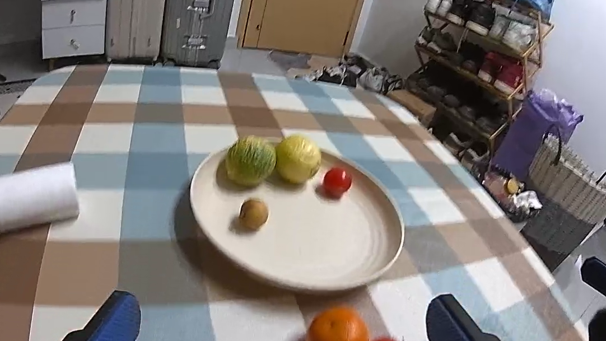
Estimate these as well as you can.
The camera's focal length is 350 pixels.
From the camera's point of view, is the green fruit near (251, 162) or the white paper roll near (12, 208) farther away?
The green fruit

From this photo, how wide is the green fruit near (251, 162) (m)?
~0.052 m

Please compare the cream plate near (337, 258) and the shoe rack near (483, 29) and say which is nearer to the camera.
The cream plate

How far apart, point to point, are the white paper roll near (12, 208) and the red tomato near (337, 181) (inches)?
~12.0 in

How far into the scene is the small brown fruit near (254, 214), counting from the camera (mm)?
~286 mm

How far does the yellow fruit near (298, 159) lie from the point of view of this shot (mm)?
~340 mm

